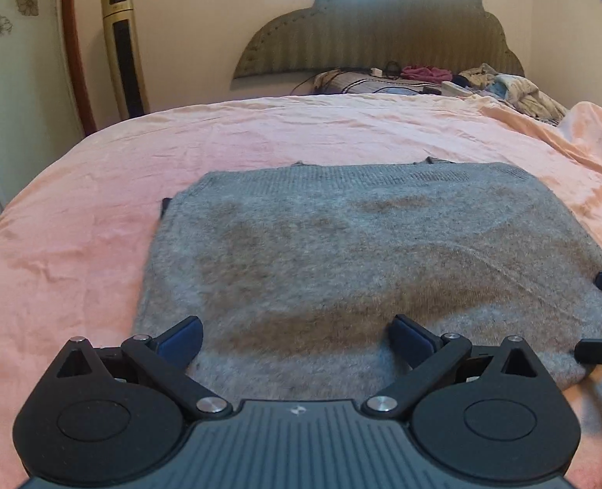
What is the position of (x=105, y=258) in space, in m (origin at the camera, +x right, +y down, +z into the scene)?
(-0.162, 0.011, 0.200)

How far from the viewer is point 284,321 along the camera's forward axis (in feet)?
0.463

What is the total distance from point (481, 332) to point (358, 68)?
140.9 centimetres

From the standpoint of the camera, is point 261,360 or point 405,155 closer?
point 261,360

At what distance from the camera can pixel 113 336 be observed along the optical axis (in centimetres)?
14.6

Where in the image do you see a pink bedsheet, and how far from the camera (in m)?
(263, 139), 0.387 m

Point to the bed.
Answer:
(88, 232)

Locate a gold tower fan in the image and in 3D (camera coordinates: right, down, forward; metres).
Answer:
[125, 53], at (-0.662, -0.729, 0.770)

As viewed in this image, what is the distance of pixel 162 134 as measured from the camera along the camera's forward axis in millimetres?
446

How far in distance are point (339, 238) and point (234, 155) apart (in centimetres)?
22.4

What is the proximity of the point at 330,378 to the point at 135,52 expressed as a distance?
48.85 inches

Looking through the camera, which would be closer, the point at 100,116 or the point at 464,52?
the point at 100,116

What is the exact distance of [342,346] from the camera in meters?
0.136

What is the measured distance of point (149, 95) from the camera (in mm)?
1074

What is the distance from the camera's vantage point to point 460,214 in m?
0.203

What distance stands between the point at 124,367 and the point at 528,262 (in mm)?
242

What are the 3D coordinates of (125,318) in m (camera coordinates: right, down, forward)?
(-0.112, 0.047, 0.157)

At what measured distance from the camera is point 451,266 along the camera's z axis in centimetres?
16.1

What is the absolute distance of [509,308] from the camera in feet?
0.468

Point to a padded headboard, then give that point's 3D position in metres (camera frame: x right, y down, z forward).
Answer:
[379,38], at (0.399, -1.038, 1.149)

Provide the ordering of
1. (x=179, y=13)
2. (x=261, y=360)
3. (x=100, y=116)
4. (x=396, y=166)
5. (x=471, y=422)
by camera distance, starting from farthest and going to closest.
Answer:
(x=100, y=116), (x=179, y=13), (x=396, y=166), (x=261, y=360), (x=471, y=422)
